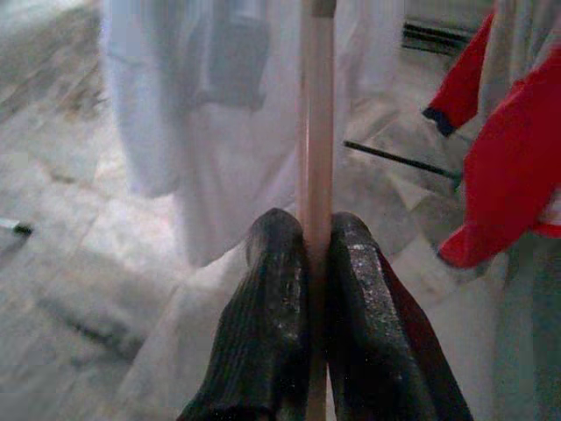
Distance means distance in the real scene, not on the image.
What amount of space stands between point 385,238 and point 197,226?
0.494 meters

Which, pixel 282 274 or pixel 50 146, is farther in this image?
pixel 50 146

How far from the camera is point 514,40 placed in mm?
452

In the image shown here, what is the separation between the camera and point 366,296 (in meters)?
0.062

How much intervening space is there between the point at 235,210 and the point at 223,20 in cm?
33.6

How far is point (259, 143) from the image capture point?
0.577 meters

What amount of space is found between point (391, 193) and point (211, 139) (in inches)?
24.22

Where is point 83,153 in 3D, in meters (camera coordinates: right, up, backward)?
(-0.564, 0.153, -1.015)

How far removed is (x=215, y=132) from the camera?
515 mm

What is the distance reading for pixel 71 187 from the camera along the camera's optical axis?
0.946 metres

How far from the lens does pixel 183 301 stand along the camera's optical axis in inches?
30.93

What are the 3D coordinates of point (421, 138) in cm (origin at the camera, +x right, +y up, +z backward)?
(43.7, 21.6, -111.1)

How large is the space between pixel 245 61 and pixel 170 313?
553 millimetres

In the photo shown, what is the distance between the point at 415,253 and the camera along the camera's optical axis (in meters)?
0.882

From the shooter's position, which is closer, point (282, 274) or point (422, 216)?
point (282, 274)

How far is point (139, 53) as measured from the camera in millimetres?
393

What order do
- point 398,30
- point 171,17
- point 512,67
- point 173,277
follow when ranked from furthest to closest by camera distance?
point 173,277 → point 398,30 → point 512,67 → point 171,17

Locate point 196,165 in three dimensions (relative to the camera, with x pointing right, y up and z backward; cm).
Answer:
(-12.5, 6.2, -52.8)

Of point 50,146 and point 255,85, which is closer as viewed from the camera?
point 255,85

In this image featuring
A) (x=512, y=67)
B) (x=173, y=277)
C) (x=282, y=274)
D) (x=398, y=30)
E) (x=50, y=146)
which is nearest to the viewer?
(x=282, y=274)

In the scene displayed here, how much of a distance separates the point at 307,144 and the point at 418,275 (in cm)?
85.6

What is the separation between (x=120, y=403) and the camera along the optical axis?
2.189 feet

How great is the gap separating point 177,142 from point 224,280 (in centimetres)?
42.0
